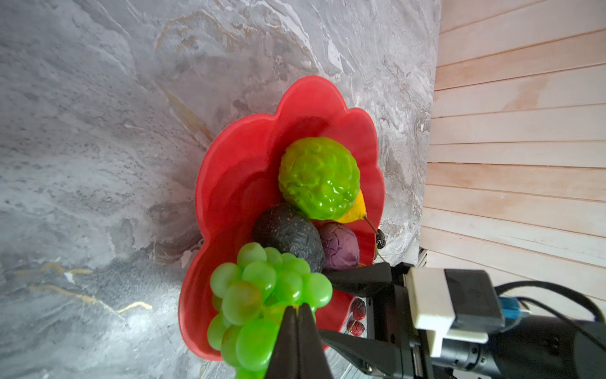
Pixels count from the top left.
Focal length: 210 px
If you crop this photo from the top edge downward, is the bumpy lime-green ball the last of the two to be cut away, compared with the purple fruit at (x=339, y=245)?
Options: yes | no
no

If the photo were rotated 90 degrees clockwise, which would be further left: the purple fruit at (x=339, y=245) or the bumpy lime-green ball?
Options: the purple fruit | the bumpy lime-green ball
the purple fruit

